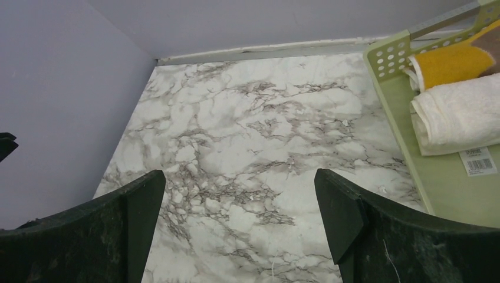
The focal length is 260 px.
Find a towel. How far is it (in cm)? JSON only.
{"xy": [453, 110], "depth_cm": 29.8}
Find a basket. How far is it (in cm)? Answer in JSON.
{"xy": [460, 197], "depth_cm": 31.5}
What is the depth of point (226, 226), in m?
0.45
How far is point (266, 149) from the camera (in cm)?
47.7
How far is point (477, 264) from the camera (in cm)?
4.9
